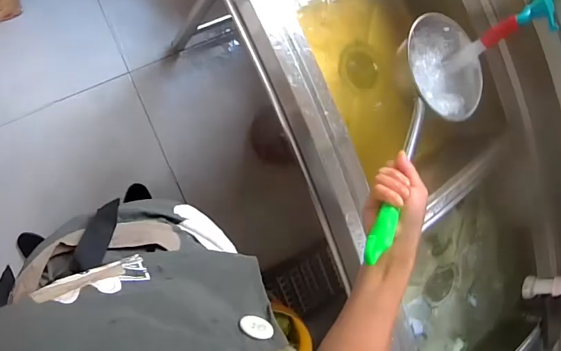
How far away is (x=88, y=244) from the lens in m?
0.429

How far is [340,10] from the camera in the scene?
0.837 metres

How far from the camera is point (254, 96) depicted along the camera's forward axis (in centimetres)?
136.5

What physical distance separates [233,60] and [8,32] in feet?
2.416

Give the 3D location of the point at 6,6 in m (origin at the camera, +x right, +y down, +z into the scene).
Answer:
(-0.822, -0.506, 1.022)

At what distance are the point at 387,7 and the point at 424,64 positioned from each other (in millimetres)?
245

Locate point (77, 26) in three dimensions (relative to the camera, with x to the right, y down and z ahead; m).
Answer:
(-0.600, -0.444, 1.112)

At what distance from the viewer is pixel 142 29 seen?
3.917 ft

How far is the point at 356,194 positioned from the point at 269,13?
0.310 m

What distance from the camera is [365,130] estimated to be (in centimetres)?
87.9

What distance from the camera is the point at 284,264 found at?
1440 mm

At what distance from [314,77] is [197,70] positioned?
77.5cm

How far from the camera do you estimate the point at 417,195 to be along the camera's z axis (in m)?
0.472

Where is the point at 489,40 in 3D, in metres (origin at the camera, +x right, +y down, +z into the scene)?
(0.368, -0.202, 0.636)

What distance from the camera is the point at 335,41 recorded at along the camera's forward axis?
84.6cm

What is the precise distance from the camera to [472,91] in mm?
718
